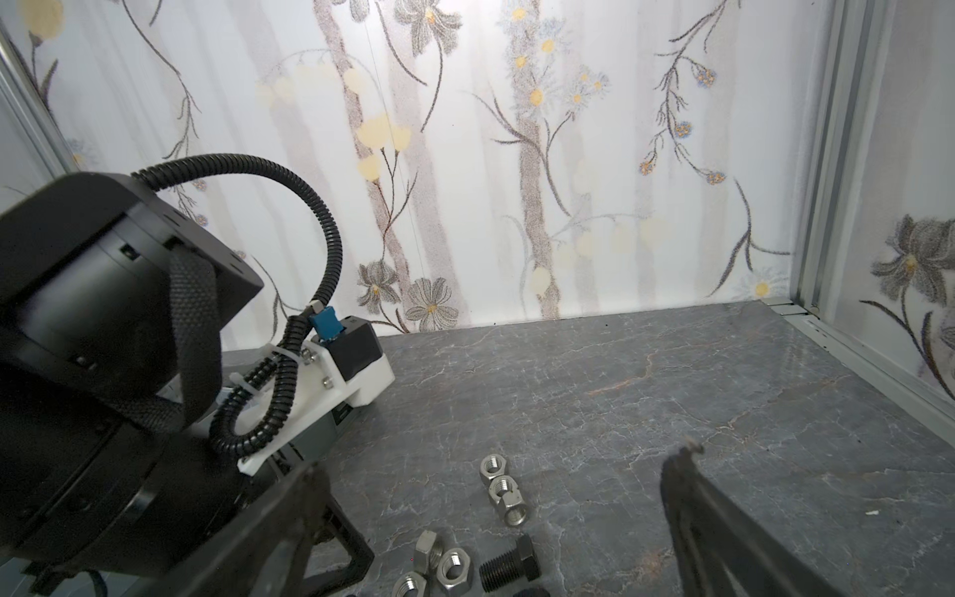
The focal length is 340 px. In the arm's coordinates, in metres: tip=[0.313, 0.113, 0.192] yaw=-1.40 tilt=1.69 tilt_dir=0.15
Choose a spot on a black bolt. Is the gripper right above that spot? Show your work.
Black bolt: at (515, 564)
Where the gripper would land: below the image
Gap right in the image ≈ -0.015 m
Gap up in the image ≈ 0.088 m
Image right, in the arm's axes = (cos(yaw), sin(yaw)) = (cos(-1.40), sin(-1.40)) = (0.170, -0.985)
Image up, in the arm's axes = (-sin(yaw), cos(yaw)) = (0.985, 0.170)
Move = gap right · image right + gap up · image up = -0.015 · (0.170, -0.985) + 0.088 · (0.985, 0.170) = (0.084, 0.030) m
Target = tip + move = (0.313, 0.113) + (0.084, 0.030) = (0.397, 0.143) m
Distance to move = √(0.084² + 0.030²) = 0.089 m
Lined up (within 0.02 m)? 0.089 ≥ 0.02, so no
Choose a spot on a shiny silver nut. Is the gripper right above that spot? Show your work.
Shiny silver nut: at (429, 548)
Where the gripper would land: below the image
Gap right in the image ≈ -0.078 m
Gap up in the image ≈ 0.102 m
Image right, in the arm's axes = (cos(yaw), sin(yaw)) = (cos(-1.40), sin(-1.40)) = (0.170, -0.985)
Image up, in the arm's axes = (-sin(yaw), cos(yaw)) = (0.985, 0.170)
Move = gap right · image right + gap up · image up = -0.078 · (0.170, -0.985) + 0.102 · (0.985, 0.170) = (0.087, 0.094) m
Target = tip + move = (0.313, 0.113) + (0.087, 0.094) = (0.400, 0.207) m
Distance to move = √(0.087² + 0.094²) = 0.128 m
Lined up (within 0.02 m)? 0.128 ≥ 0.02, so no
